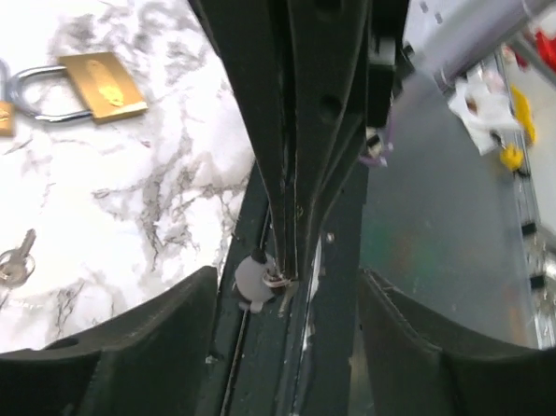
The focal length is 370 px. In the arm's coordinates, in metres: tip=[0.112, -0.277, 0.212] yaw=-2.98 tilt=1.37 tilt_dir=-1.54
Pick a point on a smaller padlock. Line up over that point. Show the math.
Smaller padlock: pixel (7, 107)
Where the gripper would land: (171, 343)
Error right in the picture: about -0.158 m
Error up in the picture: about 0.167 m
Picture right, in the arm's axes = (cos(yaw), sin(yaw)) = (cos(-2.98), sin(-2.98)) = (-0.987, -0.161)
Picture up, in the arm's axes = (-sin(yaw), cos(yaw)) = (0.161, -0.987)
Move = error right * picture right + error up * picture up = -0.158 * (-0.987, -0.161) + 0.167 * (0.161, -0.987) = (0.183, -0.139) m
Target = tip + move = (0.112, -0.277) + (0.183, -0.139) = (0.295, -0.416) m
Distance to move = sqrt(0.183^2 + (-0.139)^2) = 0.230 m
Lined up already (within 0.02 m)? 0.230 >= 0.02, so no
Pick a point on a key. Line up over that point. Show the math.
Key: pixel (17, 265)
Where the gripper would land: (171, 343)
Error right in the picture: about -0.119 m
Error up in the picture: about 0.045 m
Picture right, in the arm's axes = (cos(yaw), sin(yaw)) = (cos(-2.98), sin(-2.98)) = (-0.987, -0.161)
Picture up, in the arm's axes = (-sin(yaw), cos(yaw)) = (0.161, -0.987)
Move = error right * picture right + error up * picture up = -0.119 * (-0.987, -0.161) + 0.045 * (0.161, -0.987) = (0.125, -0.025) m
Target = tip + move = (0.112, -0.277) + (0.125, -0.025) = (0.237, -0.302) m
Distance to move = sqrt(0.125^2 + (-0.025)^2) = 0.127 m
Lined up already (within 0.02 m)? 0.127 >= 0.02, so no
